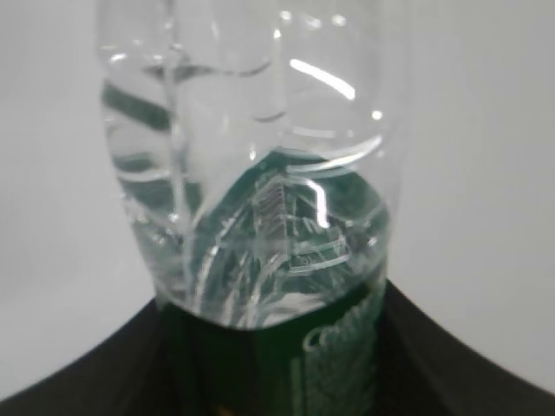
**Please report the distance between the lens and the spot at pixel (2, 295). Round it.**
9 inches.

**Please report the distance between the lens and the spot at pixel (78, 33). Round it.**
9 inches.

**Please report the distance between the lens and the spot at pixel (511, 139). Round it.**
10 inches.

